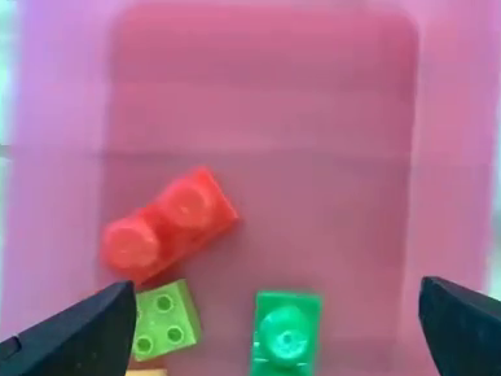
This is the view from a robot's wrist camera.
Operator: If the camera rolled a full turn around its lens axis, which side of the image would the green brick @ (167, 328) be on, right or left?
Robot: left
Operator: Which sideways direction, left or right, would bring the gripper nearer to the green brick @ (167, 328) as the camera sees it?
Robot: left
